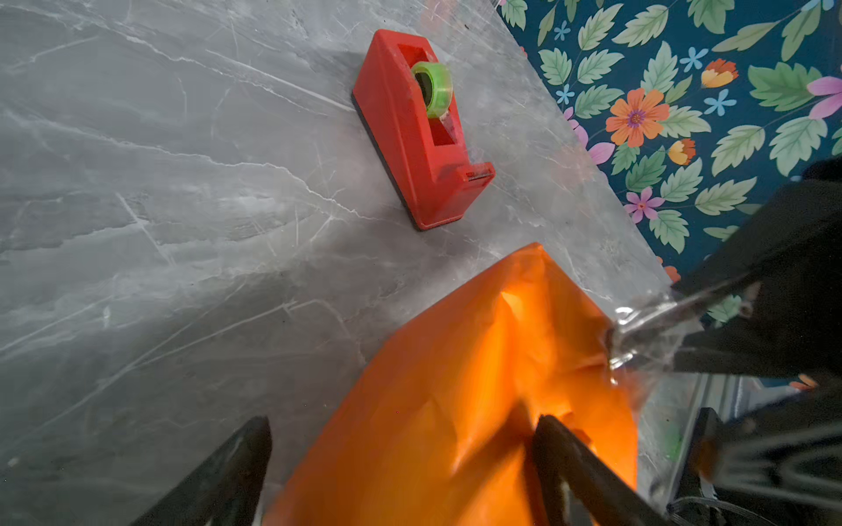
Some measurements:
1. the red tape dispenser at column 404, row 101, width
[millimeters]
About 78 millimeters, judging by the image.
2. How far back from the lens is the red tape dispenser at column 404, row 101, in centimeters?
Estimated at 24.0 centimeters.
